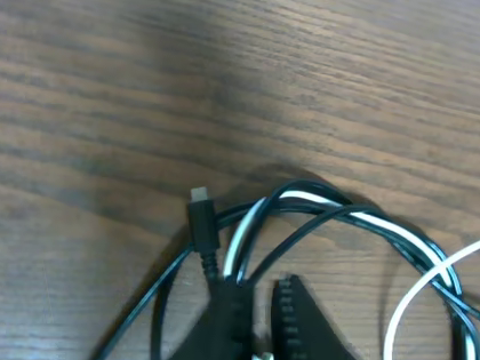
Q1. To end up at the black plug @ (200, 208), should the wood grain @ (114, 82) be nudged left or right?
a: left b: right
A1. b

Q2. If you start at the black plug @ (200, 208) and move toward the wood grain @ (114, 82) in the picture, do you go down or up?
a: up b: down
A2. a

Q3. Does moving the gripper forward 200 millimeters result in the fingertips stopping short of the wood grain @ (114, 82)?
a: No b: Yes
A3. a

